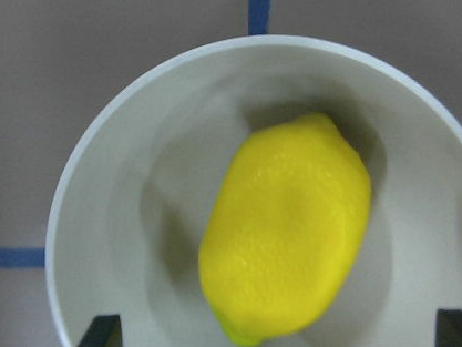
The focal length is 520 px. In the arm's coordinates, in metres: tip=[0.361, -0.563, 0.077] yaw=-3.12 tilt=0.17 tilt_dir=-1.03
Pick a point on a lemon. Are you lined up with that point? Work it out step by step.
Lemon: pixel (285, 230)
Where the gripper would land: (276, 303)
Gap right in the image ≈ 0.004 m
Gap up in the image ≈ 0.026 m
Image right, in the arm's axes = (cos(yaw), sin(yaw)) = (cos(-3.12), sin(-3.12)) = (-1.000, -0.022)
Image up, in the arm's axes = (-sin(yaw), cos(yaw)) = (0.022, -1.000)
Move = gap right * image right + gap up * image up = 0.004 * (-1.000, -0.022) + 0.026 * (0.022, -1.000) = (-0.003, -0.026) m
New position = tip + move = (0.361, -0.563) + (-0.003, -0.026) = (0.358, -0.589) m
Length of the move = sqrt((-0.003)^2 + (-0.026)^2) = 0.026 m
Lined up (within 0.02 m)? 0.026 >= 0.02, so no
